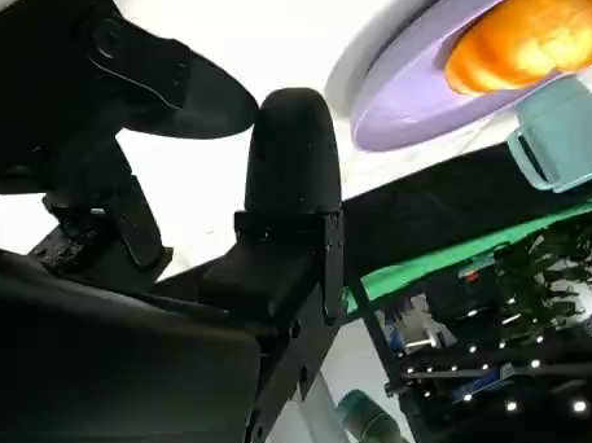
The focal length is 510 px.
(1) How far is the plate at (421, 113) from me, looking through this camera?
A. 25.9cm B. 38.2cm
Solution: B.
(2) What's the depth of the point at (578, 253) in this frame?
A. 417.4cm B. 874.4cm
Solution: A.
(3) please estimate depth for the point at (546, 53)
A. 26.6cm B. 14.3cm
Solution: A.
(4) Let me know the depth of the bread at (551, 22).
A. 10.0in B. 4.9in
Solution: A.
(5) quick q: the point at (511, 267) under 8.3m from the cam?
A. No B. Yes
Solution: B.
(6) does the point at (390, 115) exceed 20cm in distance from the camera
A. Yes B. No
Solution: A.
